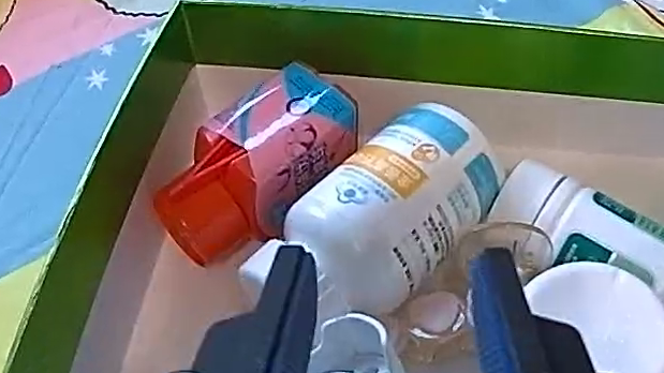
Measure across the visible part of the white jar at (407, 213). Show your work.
True size: about 4.8 cm
Opposite edges: (354, 154), (447, 256)
Apparent size = sqrt((447 - 354)^2 + (256 - 154)^2) = 138 px
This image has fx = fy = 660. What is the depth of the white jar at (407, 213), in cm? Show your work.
Depth = focal length * true size / apparent size = 660 * 4.8 / 138 = 23.0 cm
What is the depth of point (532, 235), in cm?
22.7
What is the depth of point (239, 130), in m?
0.236
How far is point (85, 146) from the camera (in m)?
0.293
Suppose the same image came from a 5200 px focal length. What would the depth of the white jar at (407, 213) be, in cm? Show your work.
Depth = focal length * true size / apparent size = 5200 * 4.8 / 138 = 180.9 cm
